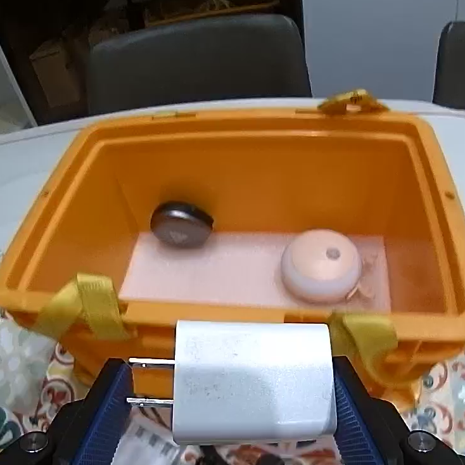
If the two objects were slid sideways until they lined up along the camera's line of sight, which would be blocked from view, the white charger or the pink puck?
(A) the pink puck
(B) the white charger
A
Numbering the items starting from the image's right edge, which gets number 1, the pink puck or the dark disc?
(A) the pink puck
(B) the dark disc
A
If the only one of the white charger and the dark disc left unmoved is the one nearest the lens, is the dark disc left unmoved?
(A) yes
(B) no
B
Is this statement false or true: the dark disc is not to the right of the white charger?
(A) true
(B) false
A
